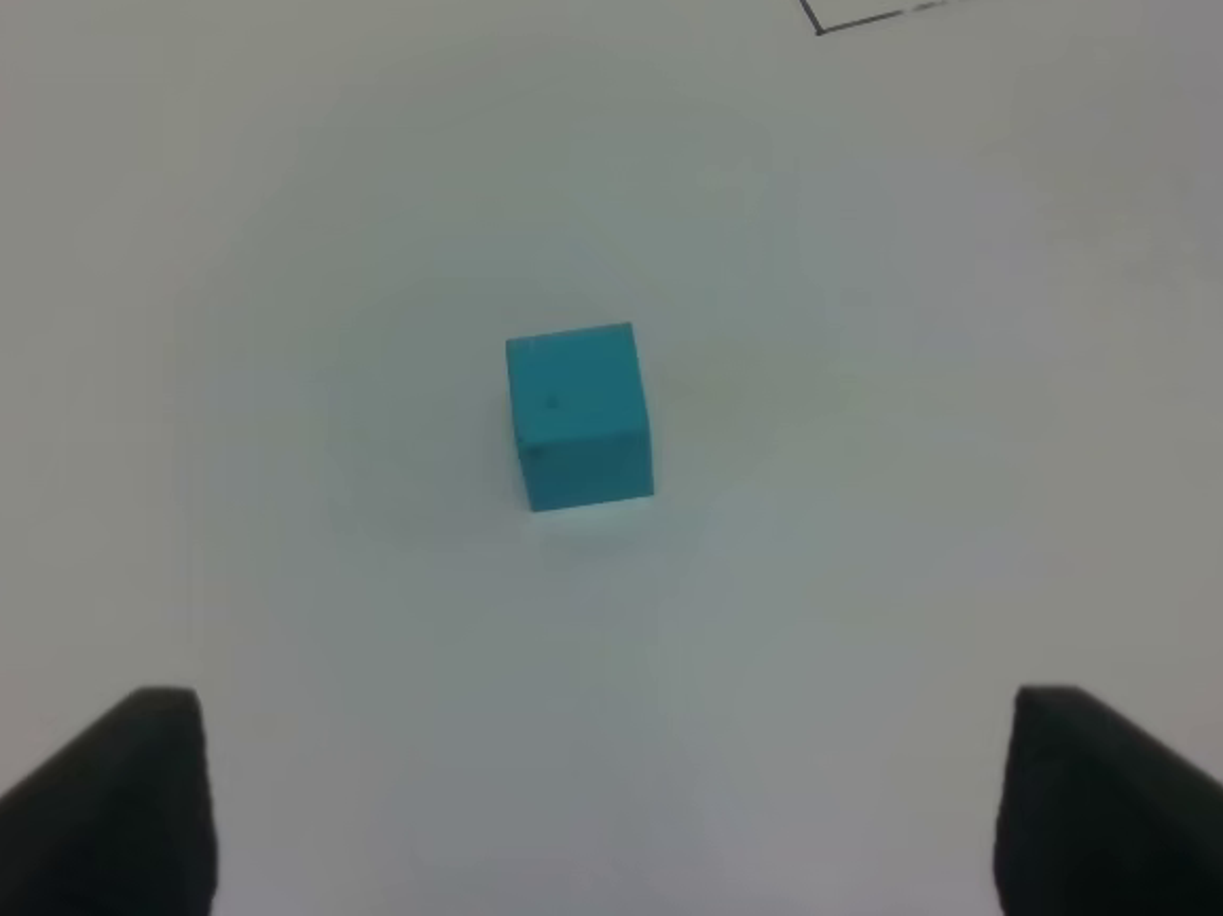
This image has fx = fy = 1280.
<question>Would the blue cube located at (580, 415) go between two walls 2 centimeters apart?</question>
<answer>No</answer>
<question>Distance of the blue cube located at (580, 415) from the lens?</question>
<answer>36.9 centimeters</answer>
